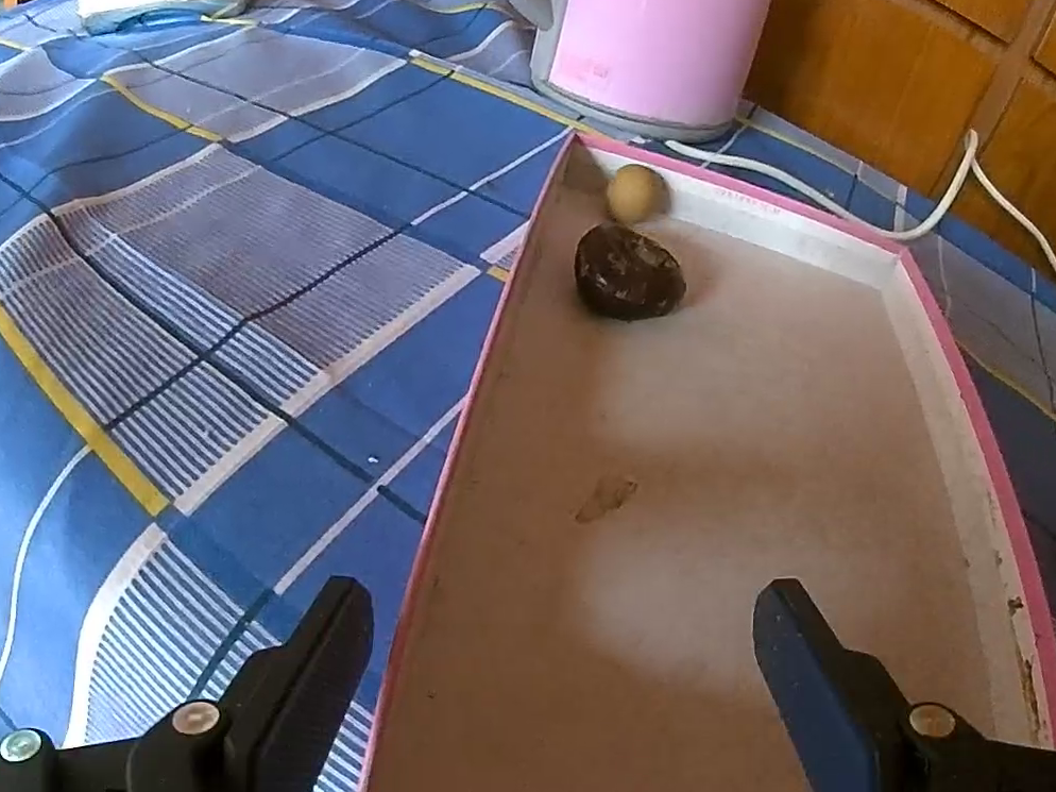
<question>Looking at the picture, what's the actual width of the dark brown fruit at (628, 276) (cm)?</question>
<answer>4</answer>
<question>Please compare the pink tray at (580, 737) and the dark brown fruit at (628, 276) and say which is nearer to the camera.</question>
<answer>pink tray</answer>
